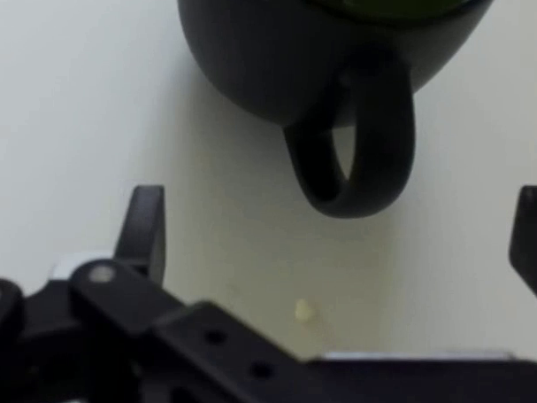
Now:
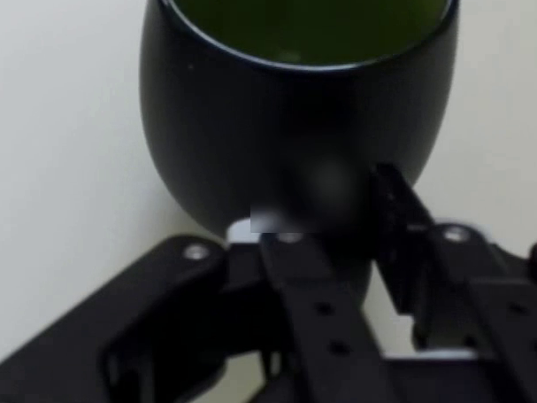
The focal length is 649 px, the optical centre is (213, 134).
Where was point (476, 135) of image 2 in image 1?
[495, 173]
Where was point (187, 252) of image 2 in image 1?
on the gripper
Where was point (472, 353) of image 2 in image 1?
on the gripper
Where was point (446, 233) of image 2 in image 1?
on the gripper
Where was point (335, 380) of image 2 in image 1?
on the gripper
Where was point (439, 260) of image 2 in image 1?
on the gripper
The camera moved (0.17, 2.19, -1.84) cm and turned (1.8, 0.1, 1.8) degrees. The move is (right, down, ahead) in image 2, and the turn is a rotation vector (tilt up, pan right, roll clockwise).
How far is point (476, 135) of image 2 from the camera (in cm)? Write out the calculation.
Same point in image 1: (495, 173)
Lens distortion: small
Corrected for the turn = (495, 173) rotated by (-1.8, -0.1, -1.8) degrees = (496, 185)
Parallax in y = 185 − 135 = 50 px
Pixels from centre = 185 − 134 = 51 px
Depth = (focal length × move down − pixels from centre × move ahead) / parallax = (649 × 2.19 − 51 × (-1.84)) / 50 = (1421.31 − (-93.84)) / 50 = 1515.15 / 50 = 30.3 cm
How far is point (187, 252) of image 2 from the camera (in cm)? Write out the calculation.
Same point in image 1: it moves with the camera, so can't triangulate
Estimated depth ≈ 11.9 cm
